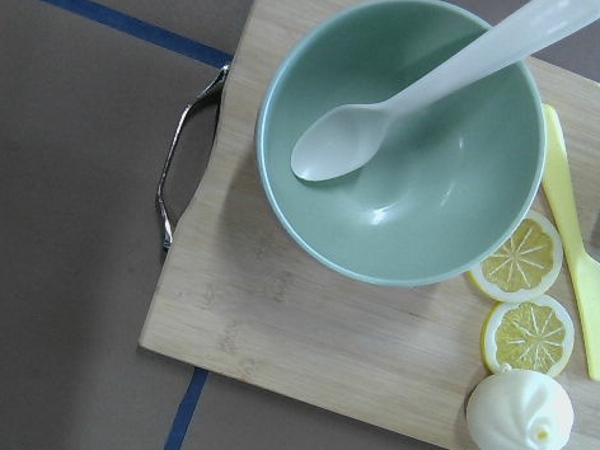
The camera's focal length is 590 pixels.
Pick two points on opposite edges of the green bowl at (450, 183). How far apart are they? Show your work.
Actual span ≈ 13.5 cm
Edge pixels: (303, 39), (497, 246)
Span in the image = sqrt((497 - 303)^2 + (246 - 39)^2) = 284 px
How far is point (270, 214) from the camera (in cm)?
34.6
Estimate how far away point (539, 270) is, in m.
0.36
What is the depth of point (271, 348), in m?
0.35
